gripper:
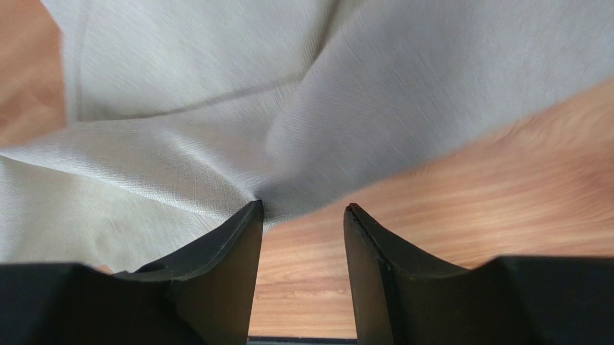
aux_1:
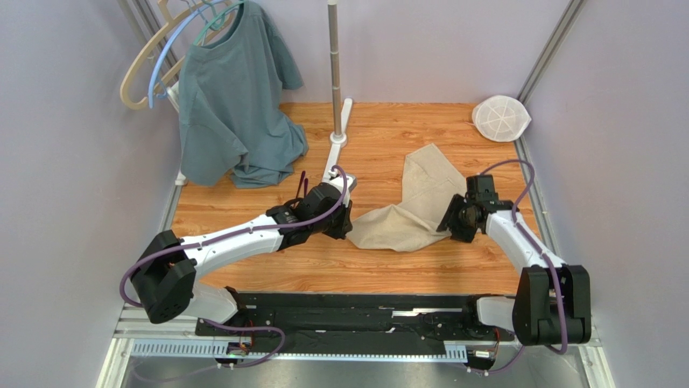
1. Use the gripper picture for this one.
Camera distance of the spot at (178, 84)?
About 17.5 centimetres
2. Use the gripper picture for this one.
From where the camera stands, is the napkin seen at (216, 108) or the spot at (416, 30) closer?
The spot at (416, 30)
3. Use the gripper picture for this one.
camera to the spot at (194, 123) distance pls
About 18.2 centimetres
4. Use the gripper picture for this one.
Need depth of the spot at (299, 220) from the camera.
About 20.3 centimetres
